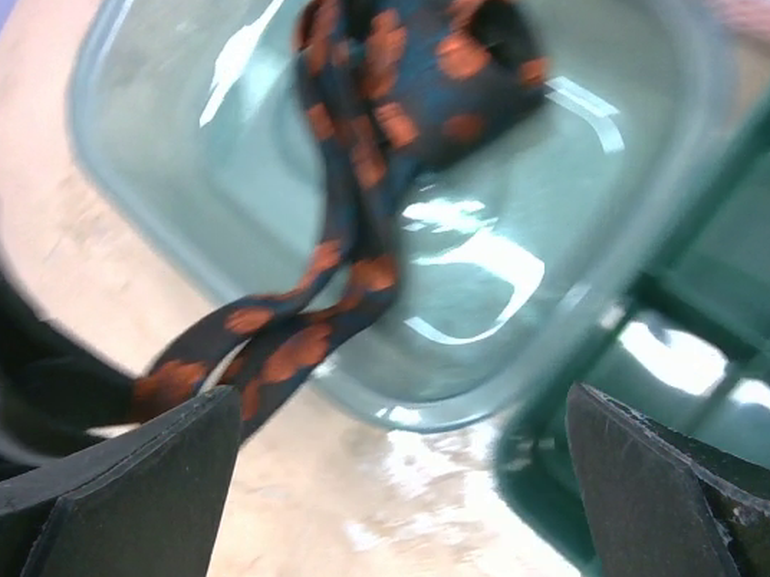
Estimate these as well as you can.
To place the green divided tray @ (693,349) at the lid @ (530,234), the robot would have to move it horizontally to the left in the image.
The vertical direction in the picture that takes the green divided tray @ (693,349) to the lid @ (530,234) is up.
